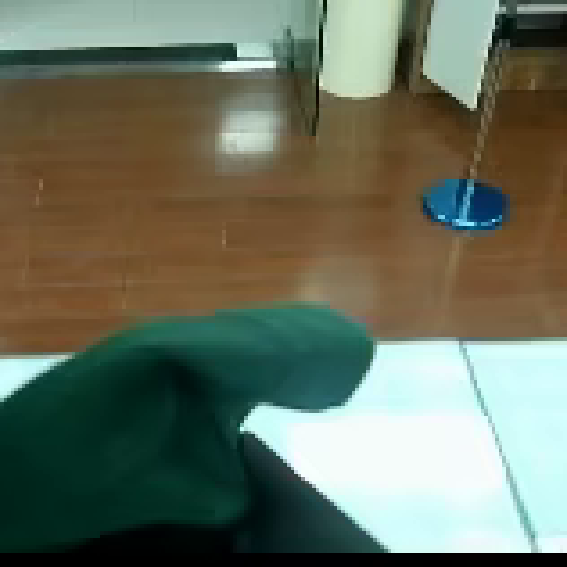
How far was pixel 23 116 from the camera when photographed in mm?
1272

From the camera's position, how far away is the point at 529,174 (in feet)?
3.975

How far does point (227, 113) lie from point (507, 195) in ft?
1.462

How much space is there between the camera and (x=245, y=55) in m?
1.444

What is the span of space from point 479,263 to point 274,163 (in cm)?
33.6

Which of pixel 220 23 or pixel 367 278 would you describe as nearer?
pixel 367 278

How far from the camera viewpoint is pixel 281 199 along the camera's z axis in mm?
1139

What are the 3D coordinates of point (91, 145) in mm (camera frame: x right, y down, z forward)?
(-288, -208, 1219)

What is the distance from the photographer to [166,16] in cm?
141.0

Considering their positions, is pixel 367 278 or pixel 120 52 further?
pixel 120 52

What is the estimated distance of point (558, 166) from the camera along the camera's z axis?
1231mm

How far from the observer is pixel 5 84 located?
1.344 meters

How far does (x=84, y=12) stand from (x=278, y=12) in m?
0.331

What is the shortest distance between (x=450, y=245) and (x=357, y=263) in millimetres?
130

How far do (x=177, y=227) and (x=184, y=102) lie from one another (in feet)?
1.082

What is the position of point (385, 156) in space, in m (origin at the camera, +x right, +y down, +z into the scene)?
(0.150, -0.188, 1.230)

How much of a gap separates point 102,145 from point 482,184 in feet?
1.819

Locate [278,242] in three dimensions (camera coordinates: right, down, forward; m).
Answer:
(-0.007, -0.053, 1.066)

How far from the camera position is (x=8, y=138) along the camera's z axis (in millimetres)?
1222

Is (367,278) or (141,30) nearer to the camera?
(367,278)

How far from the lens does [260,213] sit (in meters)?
1.112
